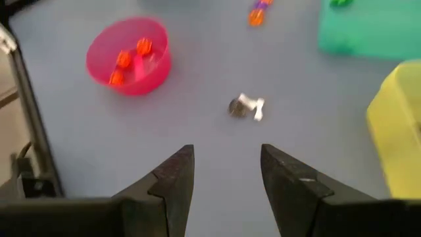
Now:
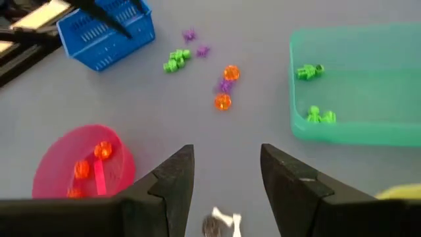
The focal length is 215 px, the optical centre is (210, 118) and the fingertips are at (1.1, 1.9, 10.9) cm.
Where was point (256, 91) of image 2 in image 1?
[288, 11]
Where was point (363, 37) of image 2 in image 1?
out of view
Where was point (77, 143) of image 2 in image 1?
[130, 32]
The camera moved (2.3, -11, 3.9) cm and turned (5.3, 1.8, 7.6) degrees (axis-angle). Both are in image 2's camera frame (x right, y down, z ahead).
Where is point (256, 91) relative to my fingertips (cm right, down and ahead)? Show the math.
In image 1: (288, 11)
Lens distortion: small
With the camera's turn undone = (288, 11) rotated by (-5.3, -1.8, -7.6) degrees = (265, 27)
Parallax in y = 27 - 91 = -64 px
Pixels from centre = 27 - 118 = -91 px
Depth = (focal length × move down - pixels from centre × move ahead) / parallax = (215 × (-11) - (-91) × 3.9) / (-64) = (-2365 - (-354.9)) / (-64) = -2010.1 / (-64) = 31.4 cm
Right of the camera = (x - centre x) × depth / focal length = (256 - 210) × 31.4 / 215 = 6.7 cm
Down from the camera = (y - centre y) × depth / focal length = (91 - 118) × 31.4 / 215 = -3.9 cm
From the fingertips = (right, down, depth) - fingertips = (6.7, -3.9, 31.4) - (1.1, 1.9, 10.9) = (5.6, -5.8, 20.5) cm
Is that point where the fingertips would close? no
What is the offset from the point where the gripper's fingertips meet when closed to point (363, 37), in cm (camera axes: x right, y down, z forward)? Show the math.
In image 1: out of view, so can't triangulate
Depth by eye ≈ 24.9 cm
Right of the camera ≈ 18.0 cm
Down from the camera ≈ -9.6 cm
From the fingertips = (right, down, depth) - fingertips = (18.0, -9.6, 24.9) - (1.1, 1.9, 10.9) = (16.9, -11.5, 14.0) cm
Is that point where the fingertips would close? no
